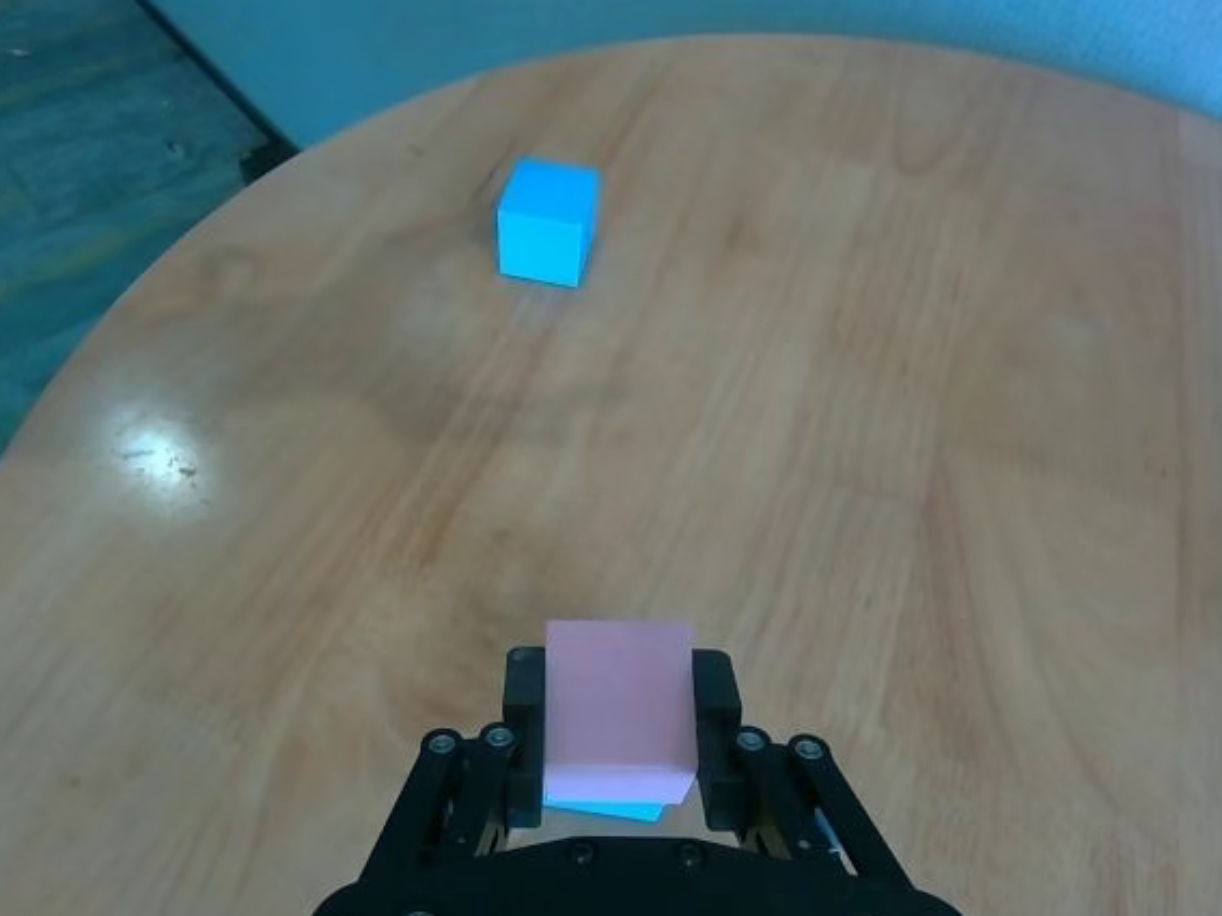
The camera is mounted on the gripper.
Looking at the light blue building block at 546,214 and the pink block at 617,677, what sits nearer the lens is the pink block.
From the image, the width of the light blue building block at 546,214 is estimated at 3.4 centimetres.
